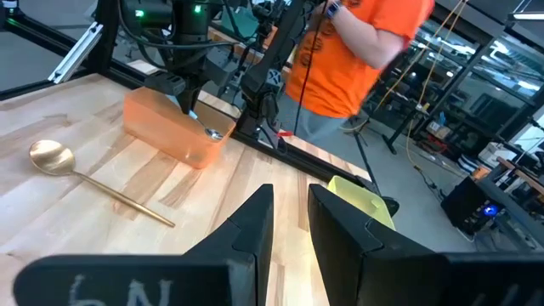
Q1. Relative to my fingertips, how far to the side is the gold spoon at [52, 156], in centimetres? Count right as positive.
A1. -29.0

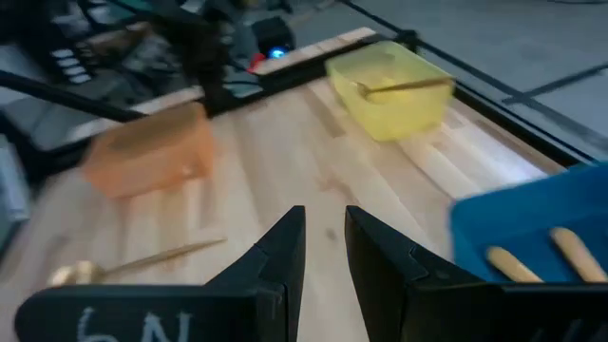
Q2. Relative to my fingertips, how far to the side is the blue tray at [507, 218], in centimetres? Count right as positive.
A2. +18.3

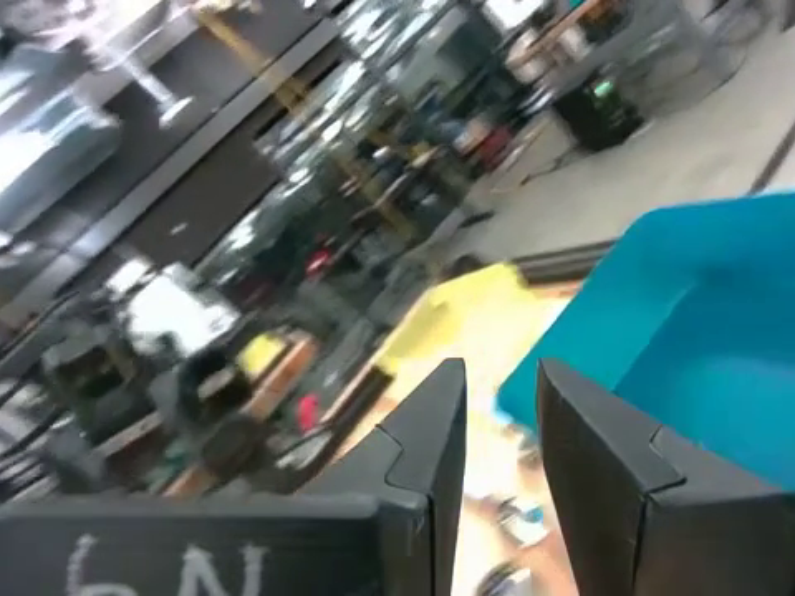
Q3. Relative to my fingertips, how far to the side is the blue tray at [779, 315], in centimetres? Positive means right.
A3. +17.0

